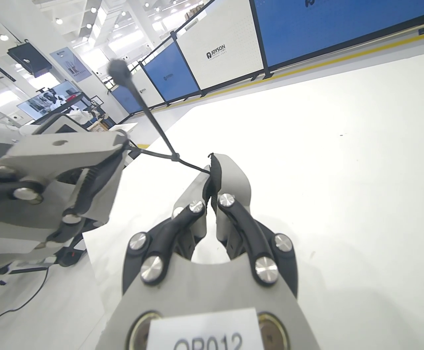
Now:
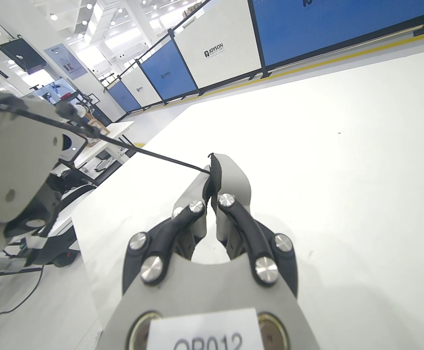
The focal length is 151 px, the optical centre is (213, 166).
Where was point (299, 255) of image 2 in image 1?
[300, 255]
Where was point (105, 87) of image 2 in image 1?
[109, 89]
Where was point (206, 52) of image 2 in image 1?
[208, 54]
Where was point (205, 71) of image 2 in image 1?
[207, 72]
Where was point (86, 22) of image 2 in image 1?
[90, 26]
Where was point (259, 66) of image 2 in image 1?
[262, 67]
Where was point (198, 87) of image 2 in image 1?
[201, 88]
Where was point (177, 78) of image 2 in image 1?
[180, 79]
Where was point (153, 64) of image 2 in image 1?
[156, 66]
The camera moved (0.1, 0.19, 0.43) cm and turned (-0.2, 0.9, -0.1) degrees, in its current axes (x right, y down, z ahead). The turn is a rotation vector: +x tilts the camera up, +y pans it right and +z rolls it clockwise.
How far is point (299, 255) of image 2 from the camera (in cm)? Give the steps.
Match in image 1: (300, 255)
Lens distortion: small
Corrected for the turn = (300, 255) rotated by (0.2, -0.9, 0.1) degrees = (297, 254)
Shift in x = 297 - 299 = -2 px, too small to triangulate
Depth ~ 14.2 cm
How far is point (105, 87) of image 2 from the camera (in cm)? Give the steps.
Match in image 1: (109, 89)
Lens distortion: small
Corrected for the turn = (109, 89) rotated by (0.2, -0.9, 0.1) degrees = (105, 87)
Shift in x = 105 - 105 = 0 px, too small to triangulate
Depth ~ 404.4 cm
